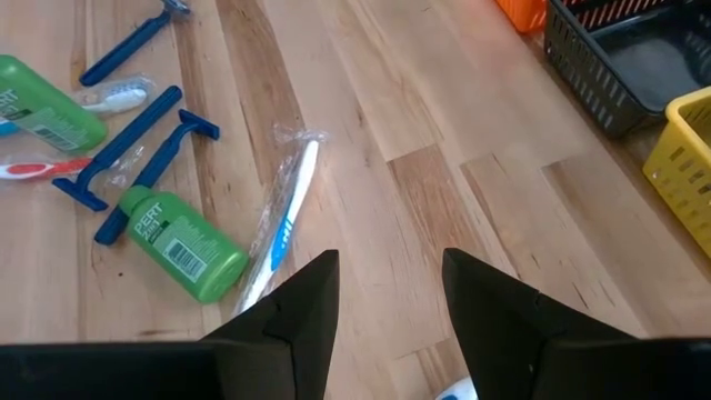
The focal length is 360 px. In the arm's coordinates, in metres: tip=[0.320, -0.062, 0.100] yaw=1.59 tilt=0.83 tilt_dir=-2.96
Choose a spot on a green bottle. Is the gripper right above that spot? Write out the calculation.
Green bottle: pixel (191, 249)
Where the gripper would land: (413, 315)
Gap right in the picture ≈ -0.129 m
Gap up in the picture ≈ 0.035 m
Picture right, in the arm's axes = (cos(yaw), sin(yaw)) = (cos(1.59), sin(1.59)) = (-0.019, 1.000)
Picture up, in the arm's axes = (-sin(yaw), cos(yaw)) = (-1.000, -0.019)
Move = gap right × picture right + gap up × picture up = -0.129 × (-0.019, 1.000) + 0.035 × (-1.000, -0.019) = (-0.033, -0.130) m
New position = tip + move = (0.320, -0.062) + (-0.033, -0.130) = (0.287, -0.192) m
Length of the move = √((-0.033)² + (-0.130)²) = 0.134 m
Lined up (within 0.02 m)? 0.134 ≥ 0.02, so no
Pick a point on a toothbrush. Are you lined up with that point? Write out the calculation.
Toothbrush: pixel (270, 260)
Where the gripper would land: (413, 315)
Gap right in the picture ≈ -0.085 m
Gap up in the picture ≈ 0.032 m
Picture right, in the arm's axes = (cos(yaw), sin(yaw)) = (cos(1.59), sin(1.59)) = (-0.019, 1.000)
Picture up, in the arm's axes = (-sin(yaw), cos(yaw)) = (-1.000, -0.019)
Move = gap right × picture right + gap up × picture up = -0.085 × (-0.019, 1.000) + 0.032 × (-1.000, -0.019) = (-0.030, -0.086) m
New position = tip + move = (0.320, -0.062) + (-0.030, -0.086) = (0.290, -0.148) m
Length of the move = √((-0.030)² + (-0.086)²) = 0.091 m
Lined up (within 0.02 m)? 0.091 ≥ 0.02, so no
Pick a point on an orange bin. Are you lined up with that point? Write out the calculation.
Orange bin: pixel (527, 20)
Where the gripper would land: (413, 315)
Gap right in the picture ≈ 0.096 m
Gap up in the picture ≈ 0.203 m
Picture right, in the arm's axes = (cos(yaw), sin(yaw)) = (cos(1.59), sin(1.59)) = (-0.019, 1.000)
Picture up, in the arm's axes = (-sin(yaw), cos(yaw)) = (-1.000, -0.019)
Move = gap right × picture right + gap up × picture up = 0.096 × (-0.019, 1.000) + 0.203 × (-1.000, -0.019) = (-0.205, 0.092) m
New position = tip + move = (0.320, -0.062) + (-0.205, 0.092) = (0.115, 0.030) m
Length of the move = √((-0.205)² + 0.092²) = 0.225 m
Lined up (within 0.02 m)? 0.225 ≥ 0.02, so no
